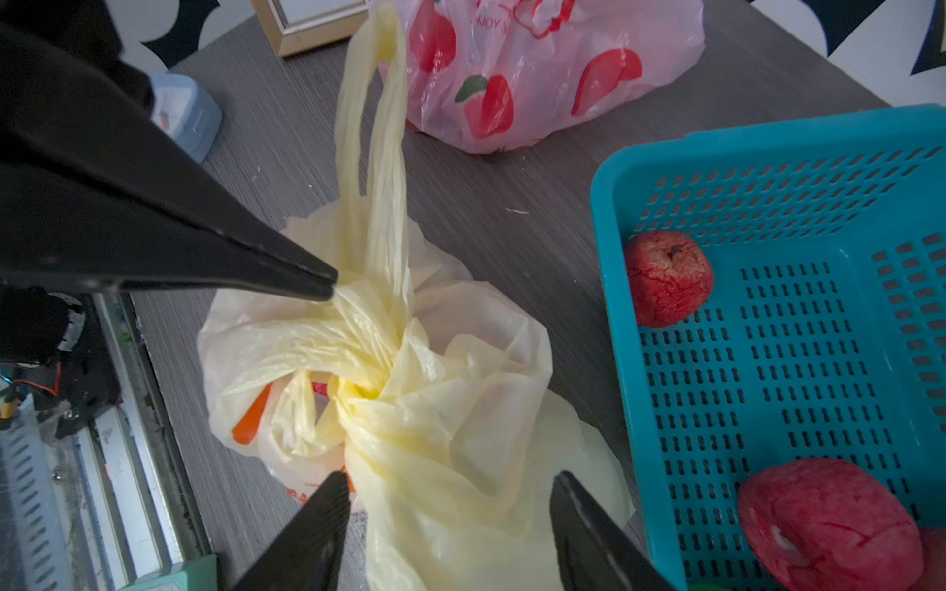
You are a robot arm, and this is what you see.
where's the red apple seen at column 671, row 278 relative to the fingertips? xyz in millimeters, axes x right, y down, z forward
(144, -63, 128)
